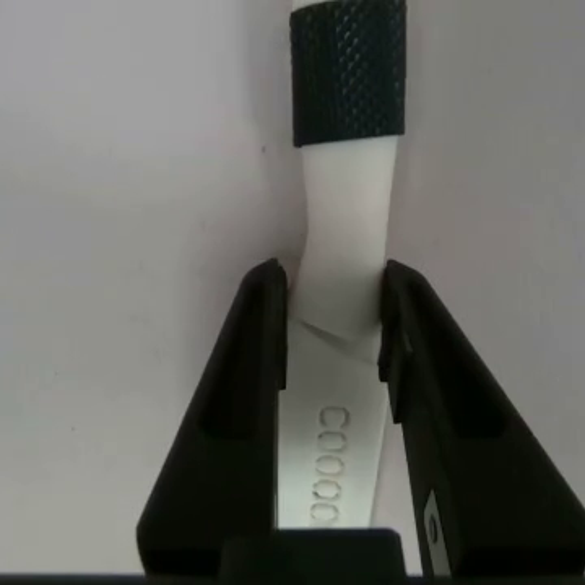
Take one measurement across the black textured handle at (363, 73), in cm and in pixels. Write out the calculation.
True size ≈ 2.3 cm
Endpoints: (291, 73), (405, 73)
Apparent size = 405 − 291 = 114 px
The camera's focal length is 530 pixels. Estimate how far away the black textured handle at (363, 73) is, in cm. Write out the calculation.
Depth = focal length × true size ÷ apparent size = 530 × 2.3 ÷ 114 = 10.7 cm
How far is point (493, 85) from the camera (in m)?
0.113
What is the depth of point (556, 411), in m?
0.135
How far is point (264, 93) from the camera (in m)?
0.112
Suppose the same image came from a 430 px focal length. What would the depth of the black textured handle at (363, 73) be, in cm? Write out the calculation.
Depth = focal length × true size ÷ apparent size = 430 × 2.3 ÷ 114 = 8.7 cm
